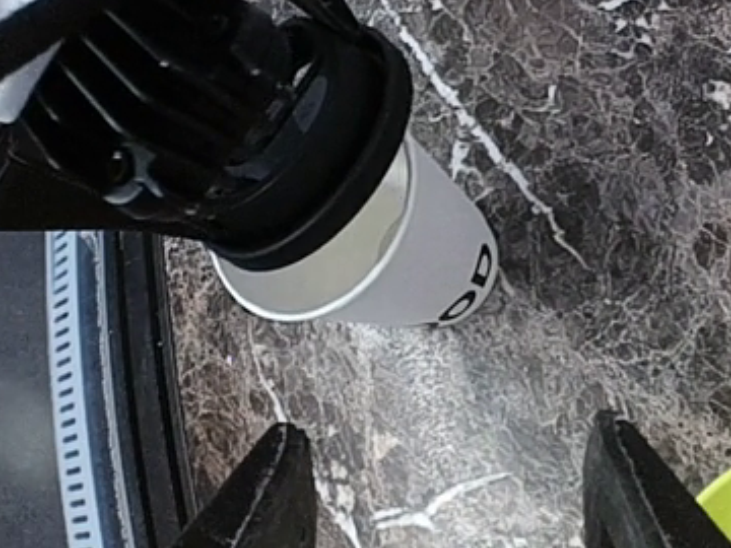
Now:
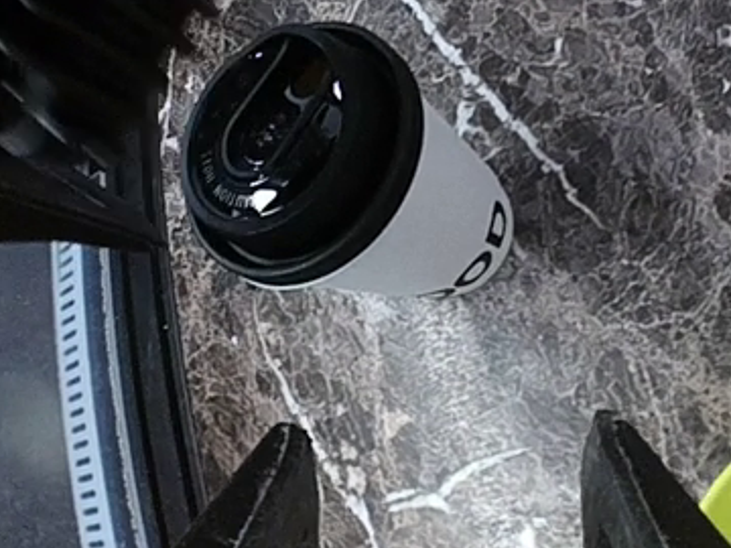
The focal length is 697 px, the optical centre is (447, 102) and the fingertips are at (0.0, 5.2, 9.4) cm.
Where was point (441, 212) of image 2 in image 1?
[431, 246]
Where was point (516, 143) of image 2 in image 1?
[508, 184]
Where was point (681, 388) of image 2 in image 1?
[656, 421]
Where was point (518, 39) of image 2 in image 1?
[513, 84]
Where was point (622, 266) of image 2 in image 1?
[604, 306]
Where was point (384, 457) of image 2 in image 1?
[373, 477]
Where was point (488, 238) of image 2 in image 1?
[473, 278]
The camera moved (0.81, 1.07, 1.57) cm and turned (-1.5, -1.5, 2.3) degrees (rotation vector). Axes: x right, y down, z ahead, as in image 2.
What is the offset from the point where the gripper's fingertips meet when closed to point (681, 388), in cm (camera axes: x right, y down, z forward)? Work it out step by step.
Match in image 1: (656, 421)
Lens distortion: too large to triangulate
Depth ≈ 23.7 cm
Right of the camera ≈ 8.8 cm
Down from the camera ≈ 10.8 cm
From the fingertips = (right, down, depth) − fingertips = (8.8, 10.8, 23.7) − (0.0, 5.2, 9.4) = (8.8, 5.6, 14.3) cm
Between the fingers? no
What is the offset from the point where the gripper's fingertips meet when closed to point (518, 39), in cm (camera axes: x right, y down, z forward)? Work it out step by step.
Match in image 1: (513, 84)
Lens distortion: small
Without the rotation = (513, 84) rotated by (1.5, 1.5, -2.3) degrees = (530, 63)
Disparity in y = 63 − 39 = 24 px
Pixels from centre = 63 − 102 = -39 px
Depth = (focal length × move down − pixels from centre × move ahead) / disparity = (697 × 1.07 − (-39) × 1.57) / 24 = (745.79 − (-61.23)) / 24 = 807.02 / 24 = 33.6 cm
Right of the camera = (x − centre x) × depth / focal length = (518 − 447) × 33.6 / 697 = 3.4 cm
Down from the camera = (y − centre y) × depth / focal length = (39 − 102) × 33.6 / 697 = -3.0 cm
From the fingertips = (right, down, depth) − fingertips = (3.4, -3.0, 33.6) − (0.0, 5.2, 9.4) = (3.4, -8.2, 24.2) cm
Between the fingers? no
